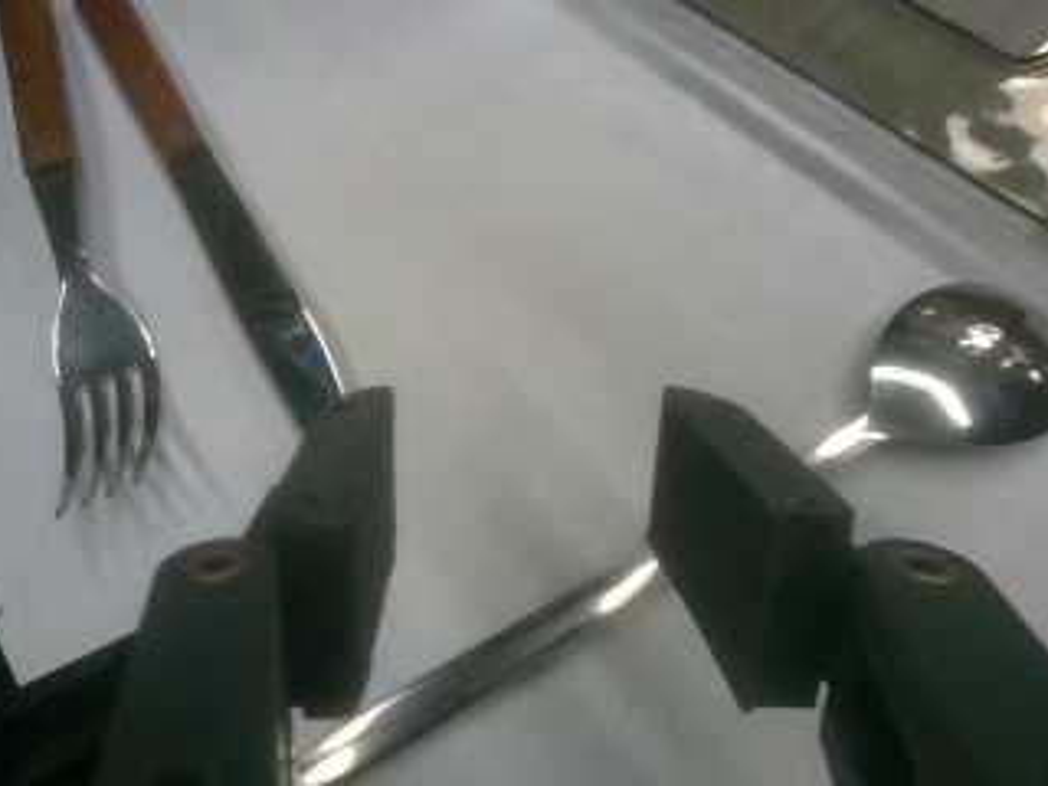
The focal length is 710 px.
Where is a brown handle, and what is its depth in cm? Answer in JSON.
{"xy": [44, 132], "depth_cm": 19.7}
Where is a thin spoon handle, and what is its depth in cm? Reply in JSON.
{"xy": [417, 712], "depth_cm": 13.4}
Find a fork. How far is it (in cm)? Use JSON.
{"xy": [103, 345], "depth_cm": 17.4}
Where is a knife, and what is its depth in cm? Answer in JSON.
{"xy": [286, 335], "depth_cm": 16.9}
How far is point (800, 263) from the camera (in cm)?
16.9
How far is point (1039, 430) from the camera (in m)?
0.14
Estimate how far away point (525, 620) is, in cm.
14.0
